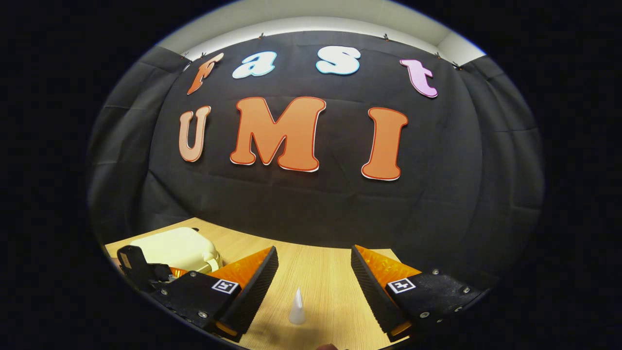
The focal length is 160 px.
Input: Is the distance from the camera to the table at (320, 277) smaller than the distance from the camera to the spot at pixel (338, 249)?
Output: Yes.
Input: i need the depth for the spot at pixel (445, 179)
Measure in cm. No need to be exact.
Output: Approximately 50 cm.
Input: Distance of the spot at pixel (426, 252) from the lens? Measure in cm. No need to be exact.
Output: Approximately 57 cm.
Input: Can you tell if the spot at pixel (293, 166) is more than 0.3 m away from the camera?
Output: Yes.
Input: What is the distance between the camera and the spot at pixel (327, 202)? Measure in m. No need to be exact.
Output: Approximately 0.57 m.
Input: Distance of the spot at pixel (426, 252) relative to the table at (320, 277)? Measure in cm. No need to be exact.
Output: Approximately 59 cm.
